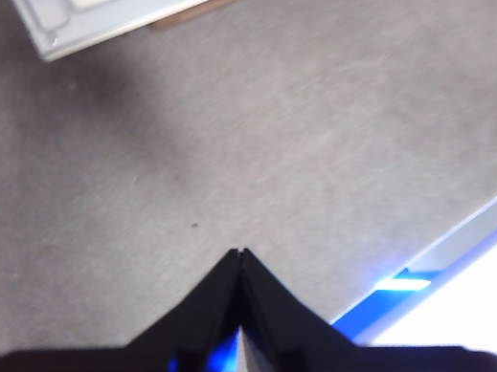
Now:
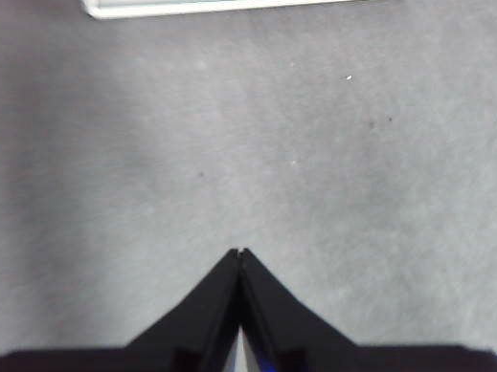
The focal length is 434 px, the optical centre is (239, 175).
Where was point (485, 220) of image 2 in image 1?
[495, 23]
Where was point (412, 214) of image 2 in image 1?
[400, 33]
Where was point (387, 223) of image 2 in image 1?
[370, 49]
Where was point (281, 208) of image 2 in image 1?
[234, 56]
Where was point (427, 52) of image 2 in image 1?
out of view
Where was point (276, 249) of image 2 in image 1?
[237, 103]
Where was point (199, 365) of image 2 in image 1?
on the gripper
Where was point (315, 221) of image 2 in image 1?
[279, 63]
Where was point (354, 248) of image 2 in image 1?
[333, 85]
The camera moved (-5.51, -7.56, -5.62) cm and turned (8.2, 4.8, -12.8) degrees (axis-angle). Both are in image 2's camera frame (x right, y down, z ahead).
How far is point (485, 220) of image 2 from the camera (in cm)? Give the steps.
Same point in image 1: (495, 23)
Lens distortion: small
Without the rotation = (495, 23) rotated by (-8.2, -4.8, 12.8) degrees = (460, 146)
Shift in y = 146 - 220 = -74 px
Pixels from centre = 146 - 175 = -29 px
Depth = (focal length × move down - pixels from centre × move ahead) / shift = (434 × (-7.56) - (-29) × (-5.62)) / (-74) = (-3281.04 - 162.98) / (-74) = -3444.02 / (-74) = 46.5 cm
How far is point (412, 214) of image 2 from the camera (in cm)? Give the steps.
Same point in image 1: (400, 33)
Lens distortion: small
Without the rotation = (400, 33) rotated by (-8.2, -4.8, 12.8) degrees = (375, 134)
Shift in y = 134 - 214 = -80 px
Pixels from centre = 134 - 175 = -41 px
Depth = (focal length × move down - pixels from centre × move ahead) / shift = (434 × (-7.56) - (-41) × (-5.62)) / (-80) = (-3281.04 - 230.42) / (-80) = -3511.46 / (-80) = 43.9 cm
